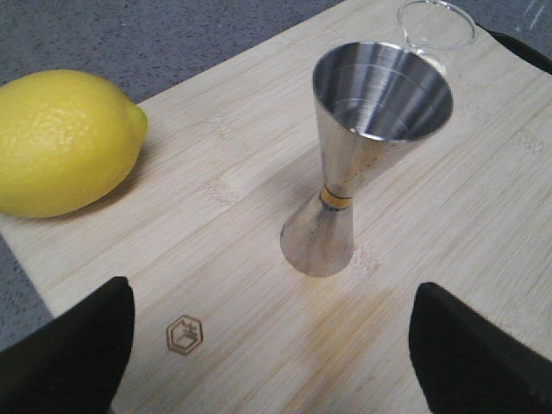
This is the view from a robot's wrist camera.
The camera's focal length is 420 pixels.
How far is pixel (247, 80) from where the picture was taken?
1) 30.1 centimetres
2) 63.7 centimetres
1) 30.1 centimetres
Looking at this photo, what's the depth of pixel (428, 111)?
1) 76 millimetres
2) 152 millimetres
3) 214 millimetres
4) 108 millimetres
2) 152 millimetres
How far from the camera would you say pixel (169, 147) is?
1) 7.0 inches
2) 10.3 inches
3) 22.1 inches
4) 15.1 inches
2) 10.3 inches
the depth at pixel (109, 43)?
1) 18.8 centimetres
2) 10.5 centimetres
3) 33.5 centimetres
3) 33.5 centimetres
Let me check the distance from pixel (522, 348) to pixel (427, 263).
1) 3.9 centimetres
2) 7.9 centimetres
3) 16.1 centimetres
3) 16.1 centimetres
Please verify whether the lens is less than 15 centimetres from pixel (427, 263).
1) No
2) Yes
1) No
